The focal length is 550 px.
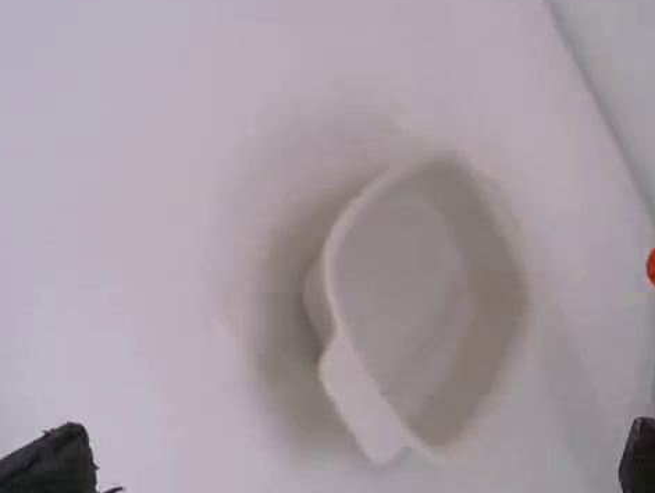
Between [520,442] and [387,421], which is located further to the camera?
[520,442]

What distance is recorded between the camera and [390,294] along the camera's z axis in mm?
331

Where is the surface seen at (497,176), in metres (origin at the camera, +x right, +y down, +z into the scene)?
(0.155, -0.064, 0.490)

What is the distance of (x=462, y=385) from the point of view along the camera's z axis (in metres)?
0.33

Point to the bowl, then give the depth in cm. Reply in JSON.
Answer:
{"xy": [422, 318], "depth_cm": 34.5}

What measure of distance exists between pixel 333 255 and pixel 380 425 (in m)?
0.08

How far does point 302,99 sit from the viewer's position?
33.4 cm

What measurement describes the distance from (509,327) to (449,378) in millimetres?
57

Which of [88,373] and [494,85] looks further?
[494,85]

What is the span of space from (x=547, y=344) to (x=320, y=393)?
0.27 meters

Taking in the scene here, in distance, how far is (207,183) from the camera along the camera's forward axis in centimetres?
26.7

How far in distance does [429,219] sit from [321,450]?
180 millimetres

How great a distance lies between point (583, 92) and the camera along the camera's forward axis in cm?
78.5

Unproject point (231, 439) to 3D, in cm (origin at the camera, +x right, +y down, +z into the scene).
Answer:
(-4.1, 8.3, 23.4)

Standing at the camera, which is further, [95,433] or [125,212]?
[125,212]

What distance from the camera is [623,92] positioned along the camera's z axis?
799 millimetres

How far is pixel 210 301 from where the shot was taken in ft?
0.81

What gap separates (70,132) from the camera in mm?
227
